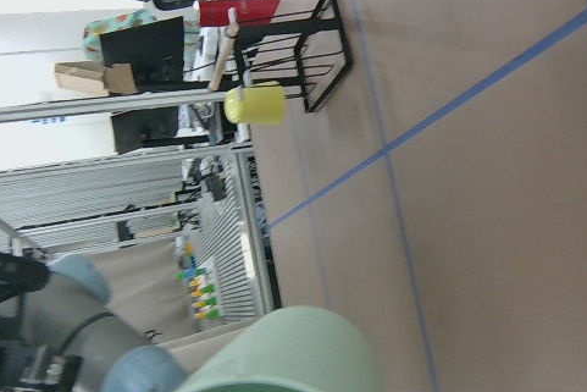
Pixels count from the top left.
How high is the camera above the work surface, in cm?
34.8
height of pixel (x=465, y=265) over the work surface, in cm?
0.0
